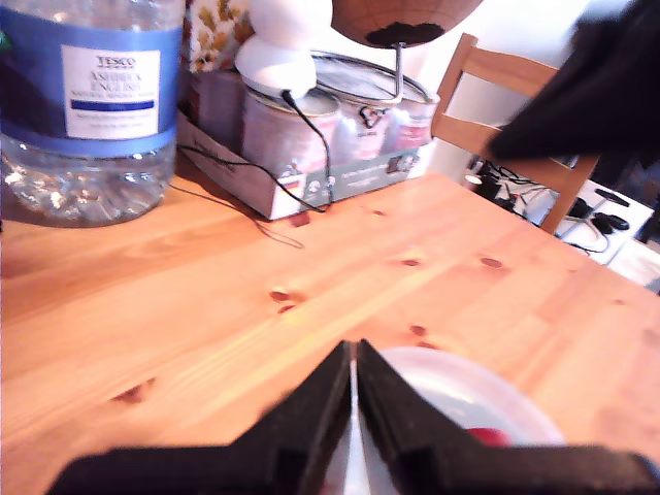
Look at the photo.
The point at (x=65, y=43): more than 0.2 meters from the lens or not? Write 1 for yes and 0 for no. 1
